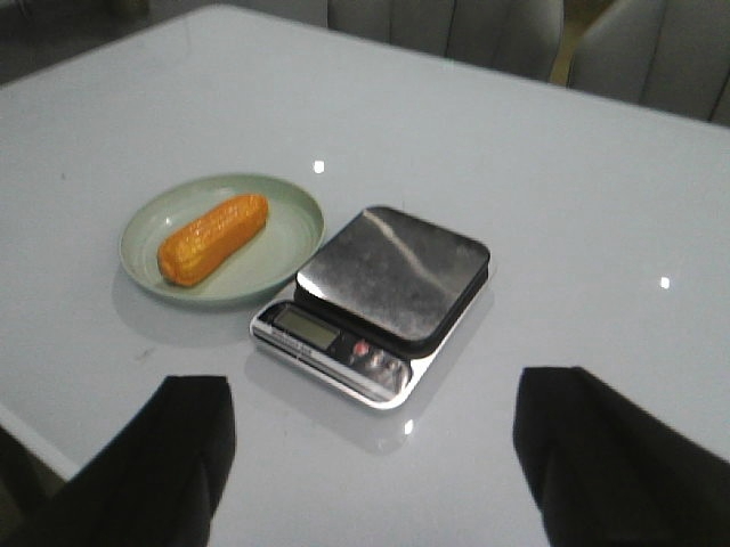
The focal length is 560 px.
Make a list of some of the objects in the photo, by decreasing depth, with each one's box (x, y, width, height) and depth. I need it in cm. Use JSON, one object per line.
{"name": "gray chair", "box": [327, 0, 236, 81], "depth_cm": 105.1}
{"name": "gray chair", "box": [568, 0, 162, 126], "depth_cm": 99.0}
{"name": "light green plate", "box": [120, 174, 205, 131], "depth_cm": 58.4}
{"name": "digital kitchen scale", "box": [250, 206, 240, 203], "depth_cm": 45.0}

